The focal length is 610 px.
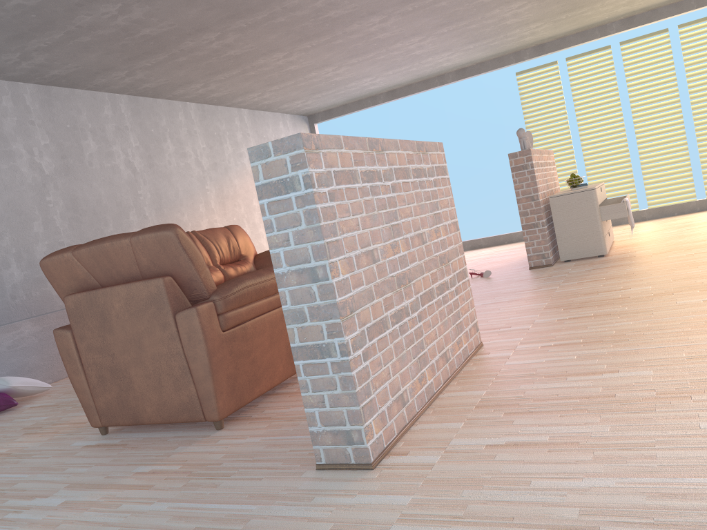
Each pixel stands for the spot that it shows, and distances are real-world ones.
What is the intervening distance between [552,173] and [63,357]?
5046 millimetres

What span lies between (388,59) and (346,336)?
5.71m

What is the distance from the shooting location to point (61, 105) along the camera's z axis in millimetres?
5477

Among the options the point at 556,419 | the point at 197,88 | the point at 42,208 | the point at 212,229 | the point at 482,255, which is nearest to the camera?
the point at 556,419

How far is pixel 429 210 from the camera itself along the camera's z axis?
275 centimetres

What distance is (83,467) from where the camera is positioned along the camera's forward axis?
253 cm

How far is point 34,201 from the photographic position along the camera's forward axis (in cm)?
510

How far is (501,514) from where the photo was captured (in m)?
1.48

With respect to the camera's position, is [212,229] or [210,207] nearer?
[212,229]

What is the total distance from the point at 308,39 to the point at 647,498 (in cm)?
508

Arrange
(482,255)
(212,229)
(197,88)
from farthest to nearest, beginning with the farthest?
1. (482,255)
2. (197,88)
3. (212,229)

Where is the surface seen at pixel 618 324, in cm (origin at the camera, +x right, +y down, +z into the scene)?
(130, 29, 300)

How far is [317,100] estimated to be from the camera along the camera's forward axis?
8436 millimetres

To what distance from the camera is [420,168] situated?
272 centimetres

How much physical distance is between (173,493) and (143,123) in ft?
16.7

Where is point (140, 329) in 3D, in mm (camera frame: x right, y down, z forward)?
(-921, 279, 2648)

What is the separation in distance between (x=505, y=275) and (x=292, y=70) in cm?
317

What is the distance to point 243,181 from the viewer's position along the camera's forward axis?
7739mm

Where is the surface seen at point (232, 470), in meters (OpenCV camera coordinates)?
(-0.42, 0.72, 2.15)

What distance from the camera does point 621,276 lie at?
426 cm

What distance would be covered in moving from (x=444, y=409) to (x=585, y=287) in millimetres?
2234

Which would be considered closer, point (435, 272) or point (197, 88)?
point (435, 272)

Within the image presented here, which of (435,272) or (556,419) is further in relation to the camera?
(435,272)
